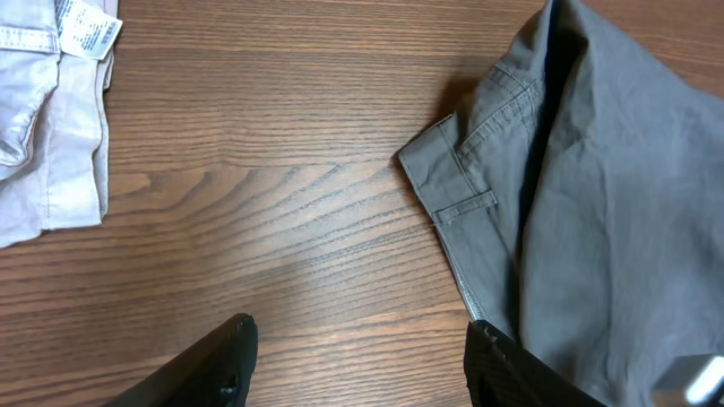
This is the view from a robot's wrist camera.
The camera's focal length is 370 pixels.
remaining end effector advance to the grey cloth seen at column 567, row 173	152 mm
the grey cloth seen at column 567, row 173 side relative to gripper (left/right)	right
